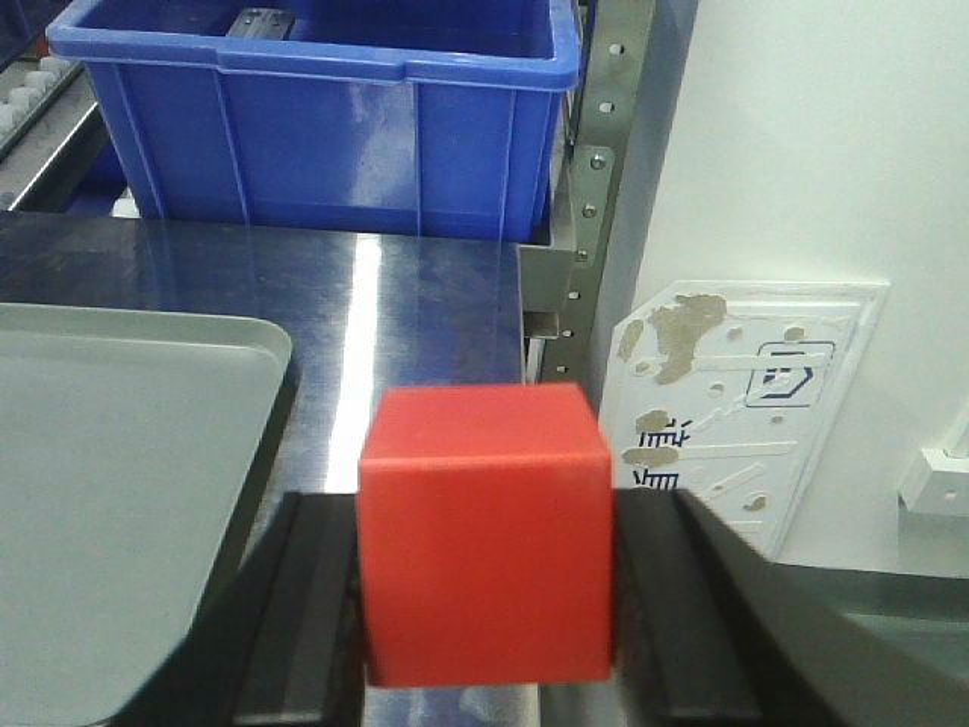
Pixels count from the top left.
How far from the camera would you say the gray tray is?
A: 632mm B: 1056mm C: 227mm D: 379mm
D
